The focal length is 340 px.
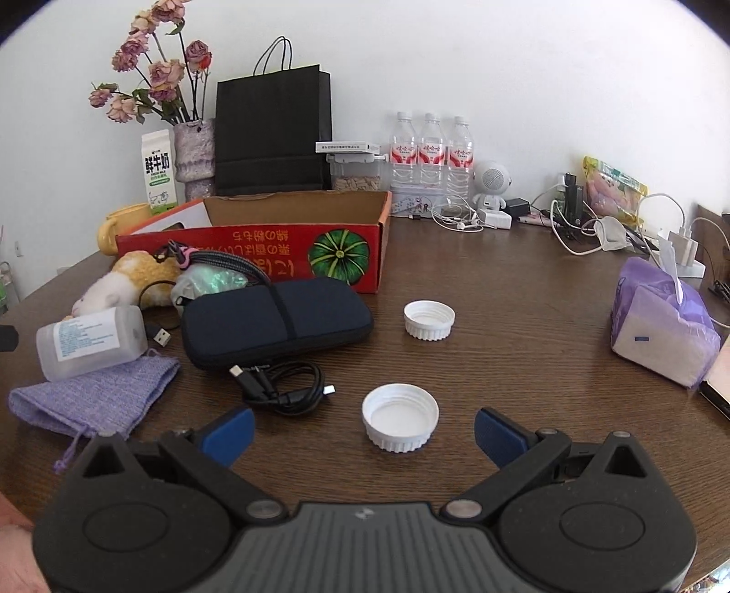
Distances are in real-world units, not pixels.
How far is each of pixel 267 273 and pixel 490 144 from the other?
24.90 inches

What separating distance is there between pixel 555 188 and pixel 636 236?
0.773 feet

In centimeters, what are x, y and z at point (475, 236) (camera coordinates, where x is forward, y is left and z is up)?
(54.7, -18.7, 16.0)

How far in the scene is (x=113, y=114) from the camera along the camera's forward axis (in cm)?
47.1

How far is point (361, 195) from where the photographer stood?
1.623 ft

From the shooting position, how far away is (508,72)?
1.852 feet

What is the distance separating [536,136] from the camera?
2.080ft

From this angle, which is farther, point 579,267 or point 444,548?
point 579,267

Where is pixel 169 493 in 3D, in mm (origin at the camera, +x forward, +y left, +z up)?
(54, 39, -33)

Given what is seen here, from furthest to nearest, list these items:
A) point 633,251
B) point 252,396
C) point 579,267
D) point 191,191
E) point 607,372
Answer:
point 191,191, point 633,251, point 579,267, point 607,372, point 252,396

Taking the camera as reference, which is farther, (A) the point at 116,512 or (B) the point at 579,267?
(B) the point at 579,267

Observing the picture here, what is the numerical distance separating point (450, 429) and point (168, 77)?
792 millimetres

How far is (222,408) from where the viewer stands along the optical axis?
0.648 feet

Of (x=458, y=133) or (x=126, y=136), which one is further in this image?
(x=126, y=136)

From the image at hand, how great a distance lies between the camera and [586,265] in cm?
46.0

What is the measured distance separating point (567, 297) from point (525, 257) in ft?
0.441

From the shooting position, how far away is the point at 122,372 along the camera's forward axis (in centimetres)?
19.7

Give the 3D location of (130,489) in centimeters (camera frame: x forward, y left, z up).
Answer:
(5.2, 4.9, -3.3)

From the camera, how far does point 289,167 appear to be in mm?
643

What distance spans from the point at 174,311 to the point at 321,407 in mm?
205

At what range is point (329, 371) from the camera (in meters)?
0.233

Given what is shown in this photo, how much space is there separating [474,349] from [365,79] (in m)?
0.695

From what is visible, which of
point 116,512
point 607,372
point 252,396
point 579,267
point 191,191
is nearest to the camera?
point 116,512
